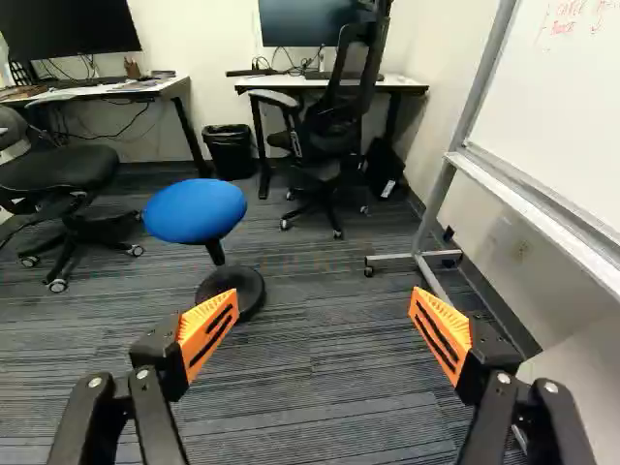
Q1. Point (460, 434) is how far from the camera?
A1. around 0.8 meters

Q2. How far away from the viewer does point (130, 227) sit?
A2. around 1.6 meters

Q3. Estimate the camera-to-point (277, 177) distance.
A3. around 2.1 meters

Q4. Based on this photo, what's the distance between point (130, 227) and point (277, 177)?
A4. around 1.2 meters

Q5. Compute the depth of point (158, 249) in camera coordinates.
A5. around 1.4 meters

